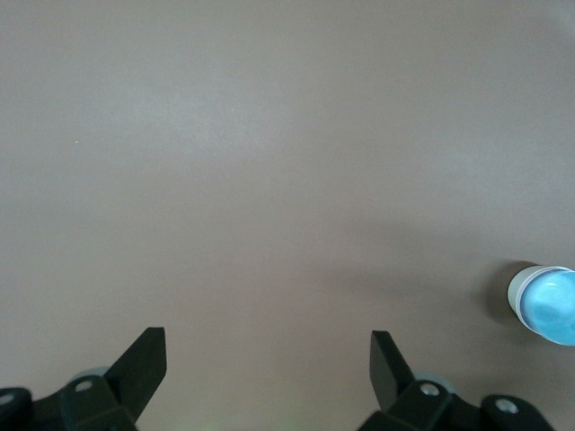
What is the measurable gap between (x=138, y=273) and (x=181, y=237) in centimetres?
10.9

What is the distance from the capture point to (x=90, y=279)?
65.9 cm

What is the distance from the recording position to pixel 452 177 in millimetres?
604

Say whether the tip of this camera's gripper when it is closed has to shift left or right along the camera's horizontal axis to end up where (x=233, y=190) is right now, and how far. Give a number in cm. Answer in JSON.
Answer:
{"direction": "left", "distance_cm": 9.2}

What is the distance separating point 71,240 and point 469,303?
0.749 metres

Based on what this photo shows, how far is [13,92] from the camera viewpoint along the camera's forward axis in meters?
0.617

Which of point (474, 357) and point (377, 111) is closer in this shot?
point (377, 111)

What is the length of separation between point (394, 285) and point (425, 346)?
0.131 meters

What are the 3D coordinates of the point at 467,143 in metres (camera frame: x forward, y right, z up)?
(0.595, 0.305, 0.131)

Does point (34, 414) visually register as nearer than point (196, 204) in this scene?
Yes

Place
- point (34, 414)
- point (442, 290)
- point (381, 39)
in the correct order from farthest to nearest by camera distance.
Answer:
point (442, 290) → point (381, 39) → point (34, 414)

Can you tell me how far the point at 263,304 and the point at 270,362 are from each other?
0.116 metres

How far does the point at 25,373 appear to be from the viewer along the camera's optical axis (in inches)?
27.25

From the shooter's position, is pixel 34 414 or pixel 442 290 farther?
pixel 442 290

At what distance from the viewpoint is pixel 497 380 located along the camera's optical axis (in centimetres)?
64.9

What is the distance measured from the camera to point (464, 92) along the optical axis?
0.584 m

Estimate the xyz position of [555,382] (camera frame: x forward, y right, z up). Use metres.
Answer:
(0.645, 0.495, -0.305)

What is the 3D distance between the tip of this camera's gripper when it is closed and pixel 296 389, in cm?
57.3

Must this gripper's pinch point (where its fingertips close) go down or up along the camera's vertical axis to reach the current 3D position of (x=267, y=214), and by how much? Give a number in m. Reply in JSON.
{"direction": "up", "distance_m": 0.072}

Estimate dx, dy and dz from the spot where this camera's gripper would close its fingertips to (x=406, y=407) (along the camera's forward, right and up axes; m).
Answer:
(-0.064, 0.044, 0.008)

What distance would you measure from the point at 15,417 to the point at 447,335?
678 mm

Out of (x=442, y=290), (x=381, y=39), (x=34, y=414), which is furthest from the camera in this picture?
(x=442, y=290)

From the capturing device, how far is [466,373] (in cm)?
65.0

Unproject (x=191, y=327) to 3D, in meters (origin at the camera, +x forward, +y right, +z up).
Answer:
(0.663, -0.188, -0.206)

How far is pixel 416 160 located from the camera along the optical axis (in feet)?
1.979

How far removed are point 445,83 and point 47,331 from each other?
0.870 m

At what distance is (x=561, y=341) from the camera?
0.553m
